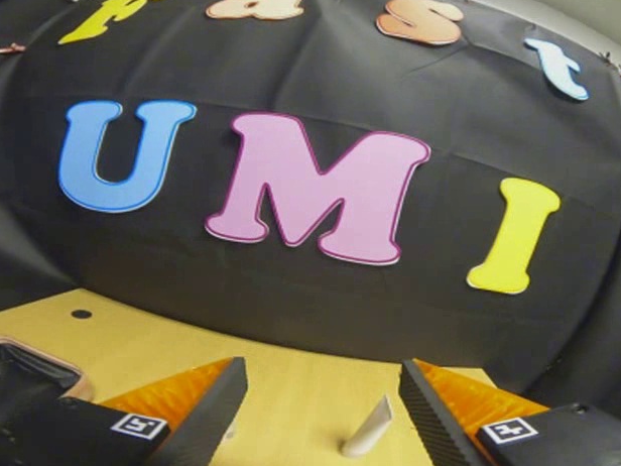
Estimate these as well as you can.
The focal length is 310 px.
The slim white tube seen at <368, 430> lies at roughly 323 mm from the camera.
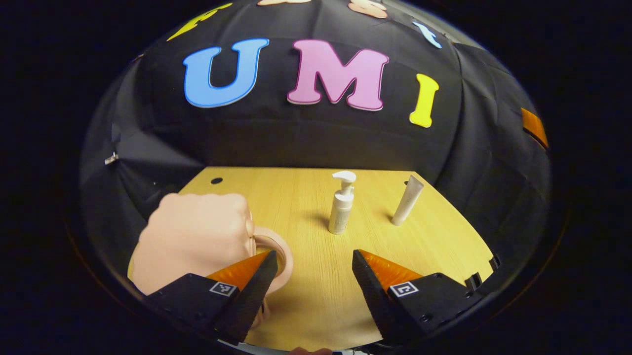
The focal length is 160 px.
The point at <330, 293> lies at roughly 234 mm from the camera.
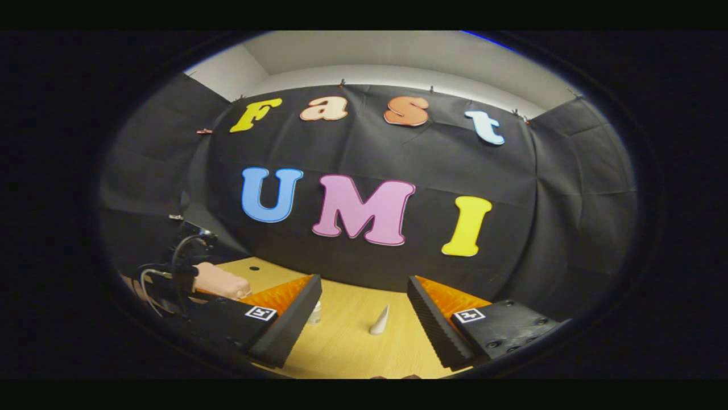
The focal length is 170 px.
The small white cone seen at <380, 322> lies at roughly 404 mm from the camera.
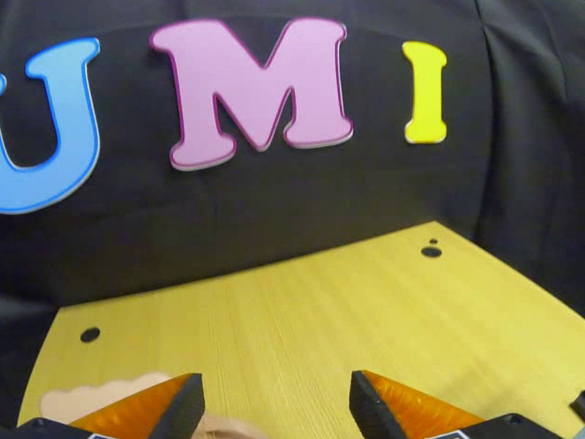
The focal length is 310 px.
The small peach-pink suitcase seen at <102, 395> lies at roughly 361 mm from the camera.
